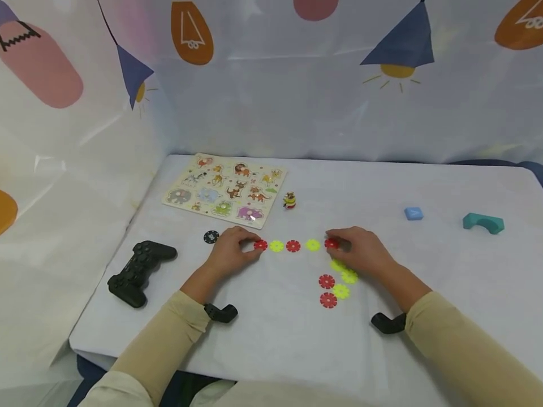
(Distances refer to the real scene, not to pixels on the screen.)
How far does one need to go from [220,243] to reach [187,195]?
23.2 centimetres

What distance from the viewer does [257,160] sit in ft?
2.565

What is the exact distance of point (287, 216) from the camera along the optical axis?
646 millimetres

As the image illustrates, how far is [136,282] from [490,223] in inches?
29.72

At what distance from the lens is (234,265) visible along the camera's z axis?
51.9cm

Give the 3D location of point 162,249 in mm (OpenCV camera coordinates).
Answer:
(-251, 118, 575)

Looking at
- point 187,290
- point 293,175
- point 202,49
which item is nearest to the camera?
point 187,290

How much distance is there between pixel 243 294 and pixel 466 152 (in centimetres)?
65.9

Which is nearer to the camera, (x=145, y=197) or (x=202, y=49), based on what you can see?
(x=202, y=49)

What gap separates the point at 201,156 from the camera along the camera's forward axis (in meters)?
0.793

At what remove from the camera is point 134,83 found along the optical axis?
0.540 m

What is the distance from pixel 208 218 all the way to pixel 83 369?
43.5 cm

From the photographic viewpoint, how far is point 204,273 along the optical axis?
0.494m

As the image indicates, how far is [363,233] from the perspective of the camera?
0.530 meters

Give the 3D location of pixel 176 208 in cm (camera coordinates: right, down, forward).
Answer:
(-25.5, 1.4, 67.3)

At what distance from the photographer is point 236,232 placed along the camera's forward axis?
561 millimetres

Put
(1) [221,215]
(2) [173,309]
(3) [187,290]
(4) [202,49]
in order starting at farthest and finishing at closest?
(1) [221,215] → (4) [202,49] → (3) [187,290] → (2) [173,309]

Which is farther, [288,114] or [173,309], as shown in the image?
[288,114]

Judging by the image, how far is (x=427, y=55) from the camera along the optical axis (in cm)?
51.3

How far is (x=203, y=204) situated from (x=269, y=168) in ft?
0.733

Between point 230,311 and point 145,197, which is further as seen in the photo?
point 145,197

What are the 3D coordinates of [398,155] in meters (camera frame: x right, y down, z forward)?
(0.338, -0.144, 0.720)

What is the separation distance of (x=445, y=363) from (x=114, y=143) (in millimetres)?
702
